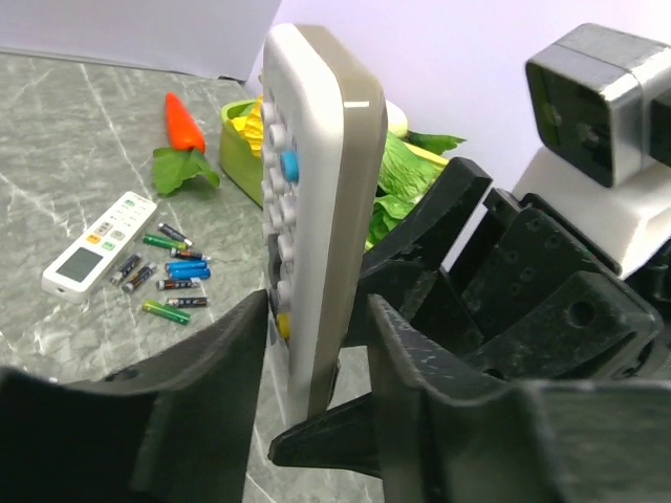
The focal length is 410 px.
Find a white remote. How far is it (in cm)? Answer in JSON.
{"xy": [73, 275], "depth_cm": 34.5}
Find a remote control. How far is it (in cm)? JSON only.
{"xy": [322, 109], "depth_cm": 7.7}
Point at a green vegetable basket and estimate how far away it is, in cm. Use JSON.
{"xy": [241, 165], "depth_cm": 56.5}
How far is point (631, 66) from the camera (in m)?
0.115
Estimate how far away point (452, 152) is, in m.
0.718
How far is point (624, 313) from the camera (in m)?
0.108
